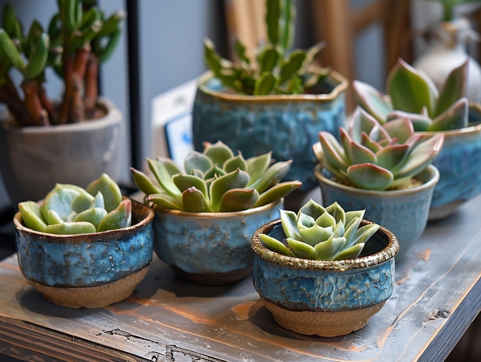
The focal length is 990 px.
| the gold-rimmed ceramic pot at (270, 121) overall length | 4.6 in. |
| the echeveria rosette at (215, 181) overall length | 4.4 in. |
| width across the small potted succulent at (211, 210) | 4.0 in. |
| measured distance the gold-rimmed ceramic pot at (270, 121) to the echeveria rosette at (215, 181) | 4.8 in. |
